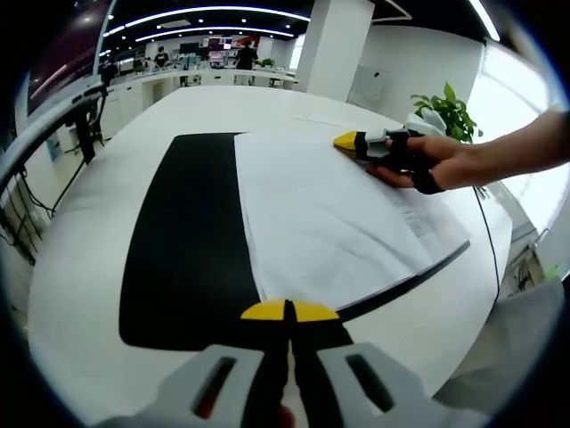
**please estimate depth for the point at x=419, y=88
a) 172.5cm
b) 78.6cm
c) 35.8cm**
a) 172.5cm

**So how far away from us is the point at x=393, y=323 in this picture?
a) 5.7cm
b) 17.4cm
c) 12.0cm
d) 8.2cm**
c) 12.0cm

**How far is the point at x=186, y=211 from me, looking through this camera?
a) 16.3cm
b) 27.4cm
c) 46.1cm**
a) 16.3cm

**Please report the distance between the lens and the point at x=175, y=267.
a) 8.6cm
b) 12.3cm**
b) 12.3cm

**Checking: how far is the point at x=242, y=291 from my camera right now?
a) 12.3cm
b) 5.9cm**
a) 12.3cm

**Tell me the distance between the camera and the point at x=330, y=182.
a) 11.7cm
b) 23.6cm**
b) 23.6cm

